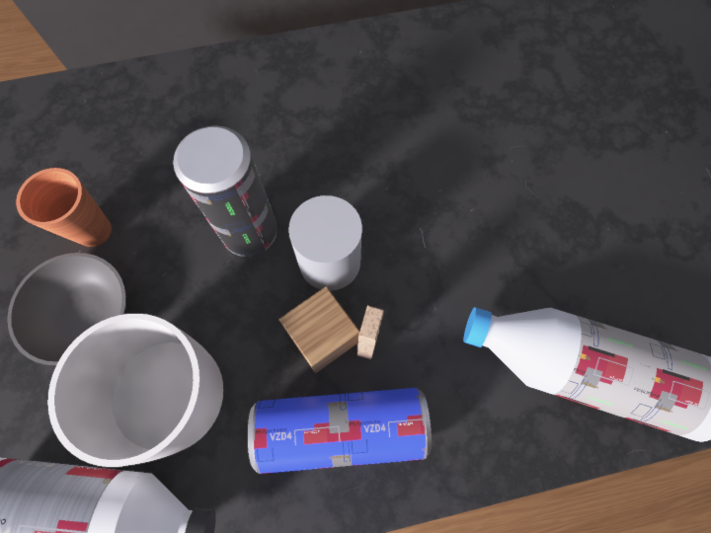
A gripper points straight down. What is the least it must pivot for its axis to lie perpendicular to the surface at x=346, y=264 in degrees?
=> 90
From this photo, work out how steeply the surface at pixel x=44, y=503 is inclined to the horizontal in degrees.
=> 23
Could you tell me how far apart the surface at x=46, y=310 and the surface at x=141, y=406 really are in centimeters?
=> 12.4
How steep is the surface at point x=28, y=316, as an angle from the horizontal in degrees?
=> 56
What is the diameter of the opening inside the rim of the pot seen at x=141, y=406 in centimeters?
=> 9.4
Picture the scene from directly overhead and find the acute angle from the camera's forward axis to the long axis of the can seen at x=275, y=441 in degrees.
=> 85
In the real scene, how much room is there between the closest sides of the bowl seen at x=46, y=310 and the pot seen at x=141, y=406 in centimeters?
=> 0.9
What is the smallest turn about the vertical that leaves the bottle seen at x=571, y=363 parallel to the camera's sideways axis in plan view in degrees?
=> 18
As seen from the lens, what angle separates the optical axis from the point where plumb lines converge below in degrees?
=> 19
